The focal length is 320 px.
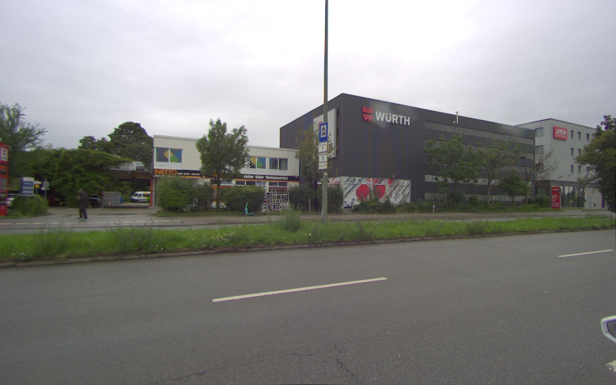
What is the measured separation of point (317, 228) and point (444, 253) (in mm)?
3410

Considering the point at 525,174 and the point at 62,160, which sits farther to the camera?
the point at 525,174

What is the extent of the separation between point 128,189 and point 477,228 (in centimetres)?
7817

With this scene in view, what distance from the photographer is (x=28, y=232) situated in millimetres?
6504

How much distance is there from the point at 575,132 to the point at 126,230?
77847 millimetres

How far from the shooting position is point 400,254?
24.6ft

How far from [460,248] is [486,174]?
38.6 meters

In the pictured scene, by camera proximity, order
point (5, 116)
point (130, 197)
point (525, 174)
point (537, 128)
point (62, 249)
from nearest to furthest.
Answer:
1. point (62, 249)
2. point (5, 116)
3. point (525, 174)
4. point (537, 128)
5. point (130, 197)

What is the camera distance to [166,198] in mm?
23299

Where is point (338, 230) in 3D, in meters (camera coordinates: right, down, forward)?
(0.83, 1.00, 9.29)

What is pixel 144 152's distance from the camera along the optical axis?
78.4 metres

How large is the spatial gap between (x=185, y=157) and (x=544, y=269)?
36156 mm

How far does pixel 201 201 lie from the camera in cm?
2528

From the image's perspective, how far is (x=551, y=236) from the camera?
11.4 meters

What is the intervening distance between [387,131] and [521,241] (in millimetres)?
28949

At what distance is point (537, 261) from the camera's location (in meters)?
6.99

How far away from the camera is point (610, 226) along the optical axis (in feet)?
52.6

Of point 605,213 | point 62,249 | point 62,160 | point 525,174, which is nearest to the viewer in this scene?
point 62,249

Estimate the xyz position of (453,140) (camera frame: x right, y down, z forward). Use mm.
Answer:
(15898, -5860, 35188)

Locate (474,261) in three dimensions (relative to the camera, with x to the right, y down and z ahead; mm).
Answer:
(3541, 1392, 6819)

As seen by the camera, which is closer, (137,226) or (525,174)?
(137,226)

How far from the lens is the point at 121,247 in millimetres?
6703

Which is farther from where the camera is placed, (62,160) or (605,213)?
(62,160)
